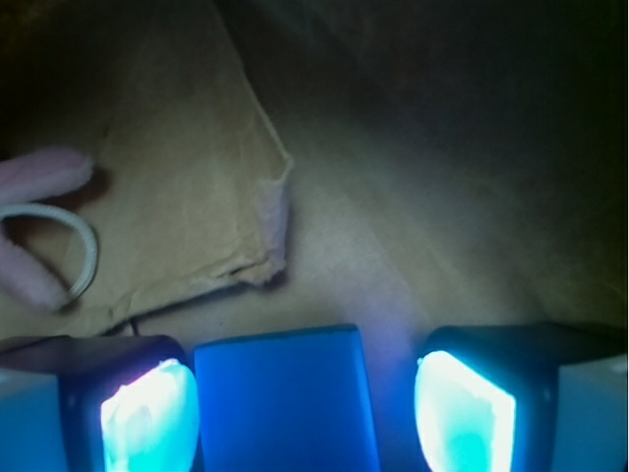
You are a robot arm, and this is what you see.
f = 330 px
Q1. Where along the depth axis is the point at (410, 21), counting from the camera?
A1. 61 millimetres.

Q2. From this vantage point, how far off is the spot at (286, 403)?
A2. 56 millimetres.

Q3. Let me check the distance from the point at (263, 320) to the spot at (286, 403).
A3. 20 millimetres.

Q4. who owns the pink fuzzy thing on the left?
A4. Can't tell who owns it from the photo.

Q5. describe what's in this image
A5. A dim view of brown cardboard with a torn or folded edge, a pink fuzzy item with a pale loop at the left, and a blue flat-faced object between two brightly lit gripper fingers at the bottom.

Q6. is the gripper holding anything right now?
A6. Looks like a blue, flat-faced object between the jaws, no clear contact visible.

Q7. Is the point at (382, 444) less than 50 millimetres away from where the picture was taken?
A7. No.

